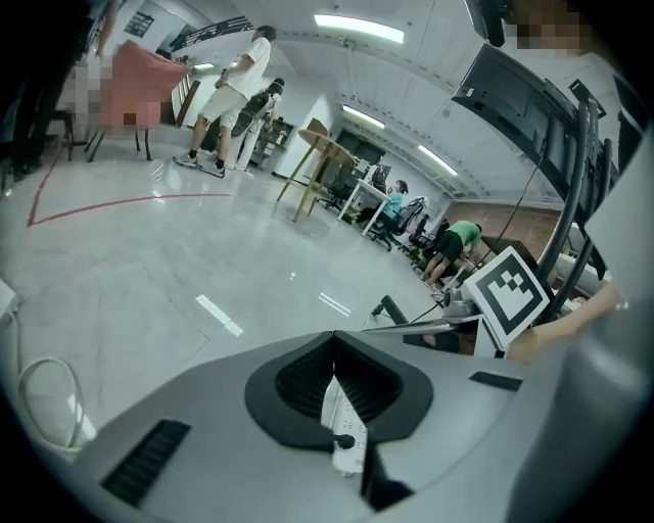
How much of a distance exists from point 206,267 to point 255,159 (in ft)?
13.044

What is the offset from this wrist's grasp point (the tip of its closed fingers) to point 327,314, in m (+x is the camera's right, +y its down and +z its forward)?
(-0.009, 0.171, 0.479)

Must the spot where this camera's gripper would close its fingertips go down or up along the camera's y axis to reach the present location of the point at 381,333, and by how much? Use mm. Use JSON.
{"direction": "down", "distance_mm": 24}

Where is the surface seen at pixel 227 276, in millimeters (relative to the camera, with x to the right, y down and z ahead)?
(-344, 64, 473)

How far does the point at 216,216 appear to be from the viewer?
0.726 metres

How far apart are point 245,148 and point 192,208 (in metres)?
1.994

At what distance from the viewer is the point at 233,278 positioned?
482mm

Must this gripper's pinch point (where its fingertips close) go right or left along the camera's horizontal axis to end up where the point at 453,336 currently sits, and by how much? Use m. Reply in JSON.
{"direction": "right", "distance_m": 0.104}

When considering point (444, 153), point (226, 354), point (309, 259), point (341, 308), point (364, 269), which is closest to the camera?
point (226, 354)

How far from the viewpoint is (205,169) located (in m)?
1.309

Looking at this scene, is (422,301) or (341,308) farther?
(422,301)

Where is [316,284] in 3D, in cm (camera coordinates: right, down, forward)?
(-5.4, 12.7, 72.0)

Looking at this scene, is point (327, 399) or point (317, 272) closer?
point (327, 399)

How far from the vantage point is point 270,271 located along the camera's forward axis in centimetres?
62.2

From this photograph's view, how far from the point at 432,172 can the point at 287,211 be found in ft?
17.898

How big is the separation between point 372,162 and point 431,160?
1.932 m

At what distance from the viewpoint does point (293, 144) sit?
127.49 inches

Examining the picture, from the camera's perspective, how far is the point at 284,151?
3274mm

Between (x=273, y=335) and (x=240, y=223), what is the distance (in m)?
0.681

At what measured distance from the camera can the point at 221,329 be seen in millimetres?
325

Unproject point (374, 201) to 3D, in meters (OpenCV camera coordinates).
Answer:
(0.996, -1.197, 3.110)

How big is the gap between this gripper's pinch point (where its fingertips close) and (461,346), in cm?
11.4

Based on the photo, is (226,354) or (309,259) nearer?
(226,354)

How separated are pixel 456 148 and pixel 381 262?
12.475 feet

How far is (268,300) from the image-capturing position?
0.490 m

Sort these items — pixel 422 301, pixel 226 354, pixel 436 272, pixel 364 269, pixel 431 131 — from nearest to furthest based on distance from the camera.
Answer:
pixel 226 354
pixel 364 269
pixel 422 301
pixel 436 272
pixel 431 131

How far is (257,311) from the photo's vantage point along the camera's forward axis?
1.421 feet
